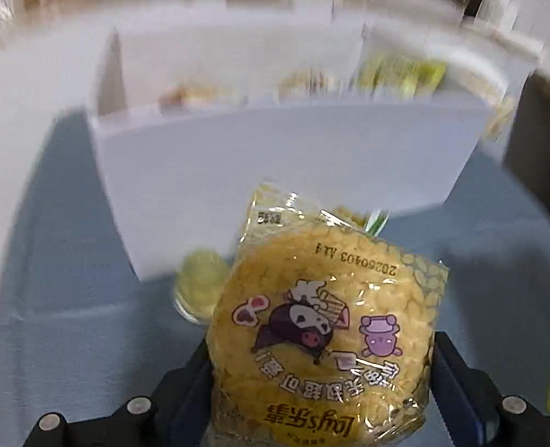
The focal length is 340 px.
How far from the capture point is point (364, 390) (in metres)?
0.09

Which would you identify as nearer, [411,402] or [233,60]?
[411,402]

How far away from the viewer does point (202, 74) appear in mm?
325

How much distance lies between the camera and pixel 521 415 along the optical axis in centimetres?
5.5

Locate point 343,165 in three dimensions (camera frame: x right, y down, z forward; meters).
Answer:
(0.043, -0.037, 0.211)

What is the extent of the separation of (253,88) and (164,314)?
0.862 feet

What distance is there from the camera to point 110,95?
0.22 meters

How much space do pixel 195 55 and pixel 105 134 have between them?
0.21 meters

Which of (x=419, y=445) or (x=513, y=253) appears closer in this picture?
(x=419, y=445)

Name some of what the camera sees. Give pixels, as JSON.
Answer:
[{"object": "clear printed wrapper", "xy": [321, 347]}]

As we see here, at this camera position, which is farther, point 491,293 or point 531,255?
point 531,255

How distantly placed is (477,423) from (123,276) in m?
0.22

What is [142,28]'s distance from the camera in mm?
268

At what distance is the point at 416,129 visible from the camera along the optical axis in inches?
8.22

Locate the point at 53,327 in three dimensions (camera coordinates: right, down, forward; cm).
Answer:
(-15.1, 6.4, 18.2)

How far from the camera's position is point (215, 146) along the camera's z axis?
0.547ft

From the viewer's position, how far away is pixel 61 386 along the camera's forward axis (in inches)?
6.20

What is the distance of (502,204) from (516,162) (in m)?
0.56
